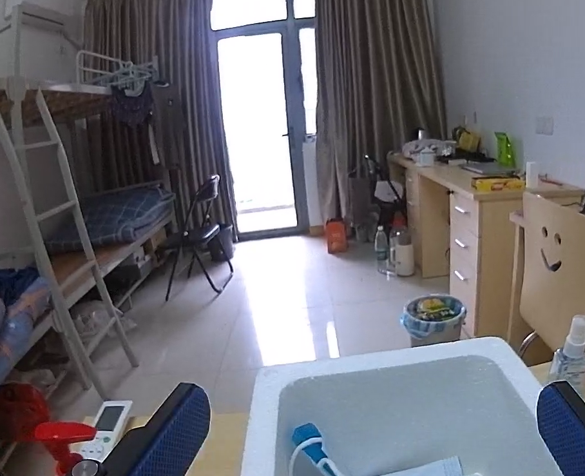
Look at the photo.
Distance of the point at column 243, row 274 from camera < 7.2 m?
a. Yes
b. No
a
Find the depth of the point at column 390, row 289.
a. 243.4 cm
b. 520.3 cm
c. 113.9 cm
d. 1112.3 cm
a
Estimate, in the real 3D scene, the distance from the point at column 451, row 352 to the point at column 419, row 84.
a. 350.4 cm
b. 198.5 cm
a
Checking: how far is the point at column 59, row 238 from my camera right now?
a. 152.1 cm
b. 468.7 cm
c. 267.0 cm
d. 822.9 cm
c
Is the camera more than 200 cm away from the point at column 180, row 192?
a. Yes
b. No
a
